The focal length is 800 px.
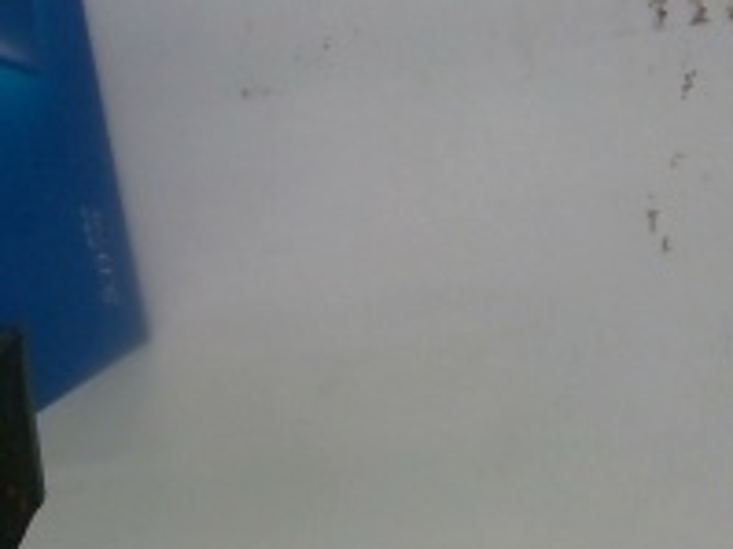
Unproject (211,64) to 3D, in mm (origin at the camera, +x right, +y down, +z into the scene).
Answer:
(-54, -72, 276)

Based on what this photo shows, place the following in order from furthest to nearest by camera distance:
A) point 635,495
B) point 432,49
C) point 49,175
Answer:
point 635,495 → point 432,49 → point 49,175

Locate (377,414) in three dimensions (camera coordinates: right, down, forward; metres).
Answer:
(0.004, 0.051, 0.292)

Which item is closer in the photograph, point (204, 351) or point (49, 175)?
point (49, 175)

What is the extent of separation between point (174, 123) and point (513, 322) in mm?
138

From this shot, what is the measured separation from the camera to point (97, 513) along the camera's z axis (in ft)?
0.994

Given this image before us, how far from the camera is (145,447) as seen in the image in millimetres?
298

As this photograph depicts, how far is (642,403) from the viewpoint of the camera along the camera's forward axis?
0.287 metres

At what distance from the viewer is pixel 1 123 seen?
20.4cm

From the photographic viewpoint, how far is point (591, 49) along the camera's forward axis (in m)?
0.270

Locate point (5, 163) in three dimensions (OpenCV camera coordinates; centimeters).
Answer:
(-9.4, -2.9, 20.3)

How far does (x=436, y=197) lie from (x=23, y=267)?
138mm

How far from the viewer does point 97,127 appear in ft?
0.884

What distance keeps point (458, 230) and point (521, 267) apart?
25 millimetres

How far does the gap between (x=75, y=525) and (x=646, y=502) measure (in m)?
0.216

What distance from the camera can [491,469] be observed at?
0.293 m

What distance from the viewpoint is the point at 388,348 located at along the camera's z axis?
288 mm

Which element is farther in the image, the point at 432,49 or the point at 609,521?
the point at 609,521

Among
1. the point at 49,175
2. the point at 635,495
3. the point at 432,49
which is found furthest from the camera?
the point at 635,495

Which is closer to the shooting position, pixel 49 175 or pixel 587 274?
pixel 49 175

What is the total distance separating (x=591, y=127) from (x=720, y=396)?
4.09 inches

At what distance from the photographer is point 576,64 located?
10.66 inches

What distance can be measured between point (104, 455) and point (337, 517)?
9.2 cm
